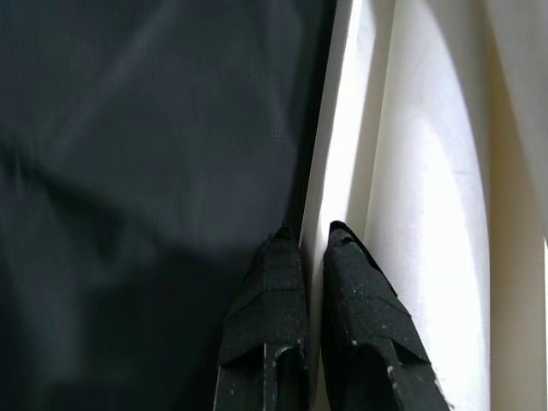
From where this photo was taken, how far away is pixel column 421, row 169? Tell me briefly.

Looks like 10.5 centimeters.

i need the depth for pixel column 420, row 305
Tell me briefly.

About 8.9 centimeters.

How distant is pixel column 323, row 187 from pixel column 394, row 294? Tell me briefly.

My estimate is 2.8 centimeters.

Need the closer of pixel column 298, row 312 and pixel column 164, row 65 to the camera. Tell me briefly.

Pixel column 298, row 312 is in front.

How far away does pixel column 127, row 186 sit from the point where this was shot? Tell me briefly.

Somewhere near 10.3 centimeters.

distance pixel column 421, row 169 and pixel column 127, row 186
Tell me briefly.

It comes to 8.8 centimeters.

